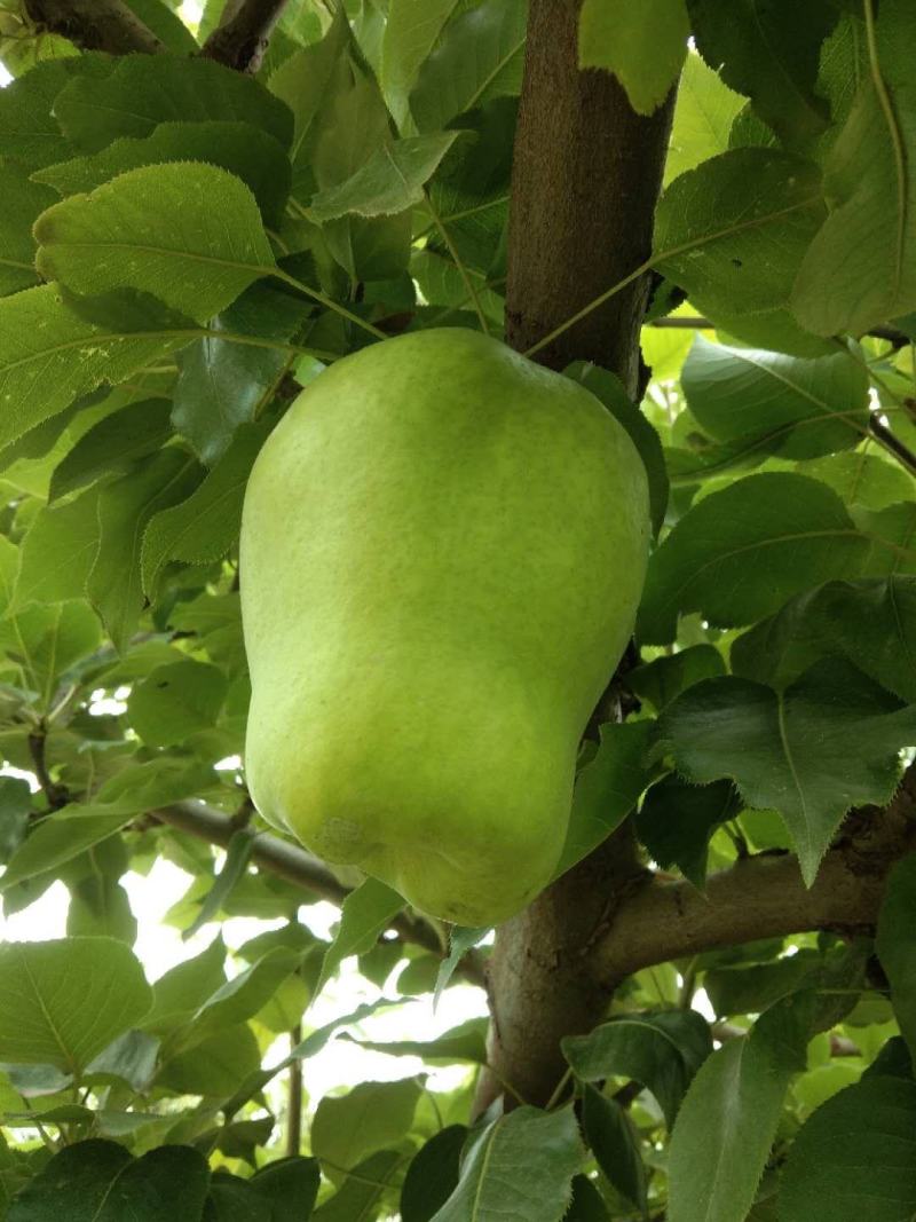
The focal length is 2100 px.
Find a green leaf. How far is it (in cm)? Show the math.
Pixel: (188, 147)
Edge pixels: (34, 176), (289, 159)
Apparent size = sqrt((289 - 34)**2 + (176 - 159)**2) = 256 px
Actual size ~ 6.4 cm
Depth = focal length * actual size / apparent size = 2100 * 6.4 / 256 = 52.5 cm
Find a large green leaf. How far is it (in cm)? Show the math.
Pixel: (160, 237)
Edge pixels: (36, 237), (266, 237)
Apparent size = 266 - 36 = 230 px
Actual size ~ 5.5 cm
Depth = focal length * actual size / apparent size = 2100 * 5.5 / 230 = 50.2 cm
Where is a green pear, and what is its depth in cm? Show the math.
Pixel: (436, 613)
Edge pixels: (412, 900), (460, 329)
Apparent size = sqrt((460 - 412)**2 + (900 - 329)**2) = 573 px
Actual size ~ 12.7 cm
Depth = focal length * actual size / apparent size = 2100 * 12.7 / 573 = 46.5 cm
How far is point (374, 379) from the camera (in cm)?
49.0
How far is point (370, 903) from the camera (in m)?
0.57
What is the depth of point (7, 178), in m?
0.55
